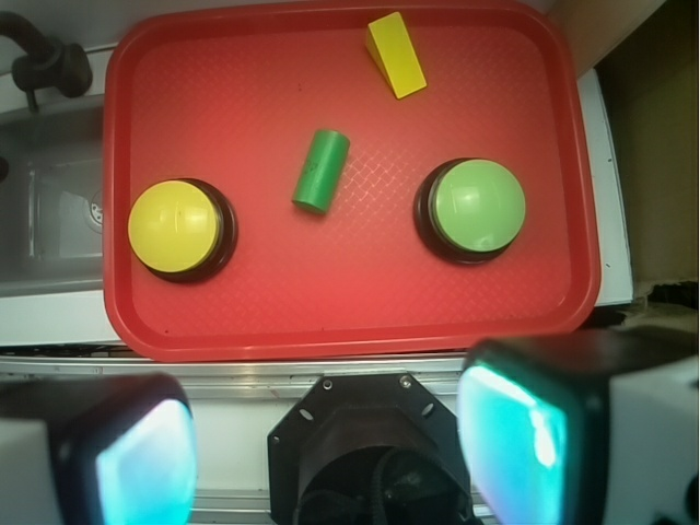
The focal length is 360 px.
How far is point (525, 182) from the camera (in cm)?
30.5
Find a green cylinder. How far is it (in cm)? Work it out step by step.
Position in the image: (319, 170)
Opposite edges: (308, 209), (335, 132)
Size in pixels = √((335 − 308)² + (209 − 132)²) = 82 px
Physical size ≈ 6.4 cm
Distance = focal length × physical size ÷ size in pixels = 360 × 6.4 ÷ 82 = 28.1 cm
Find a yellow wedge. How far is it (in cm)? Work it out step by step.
Position in the image: (395, 54)
Opposite edges: (377, 64), (413, 48)
Size in pixels = √((413 − 377)² + (64 − 48)²) = 39 px
Physical size ≈ 3.4 cm
Distance = focal length × physical size ÷ size in pixels = 360 × 3.4 ÷ 39 = 31.4 cm
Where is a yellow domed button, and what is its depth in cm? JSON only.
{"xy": [174, 224], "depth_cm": 26.4}
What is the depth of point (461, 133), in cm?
30.7
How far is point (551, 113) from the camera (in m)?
0.310
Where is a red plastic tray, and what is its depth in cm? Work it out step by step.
Position in the image: (142, 318)
Opposite edges: (104, 190), (587, 164)
Size in pixels = √((587 − 104)² + (190 − 164)²) = 484 px
Physical size ≈ 41.2 cm
Distance = focal length × physical size ÷ size in pixels = 360 × 41.2 ÷ 484 = 30.6 cm
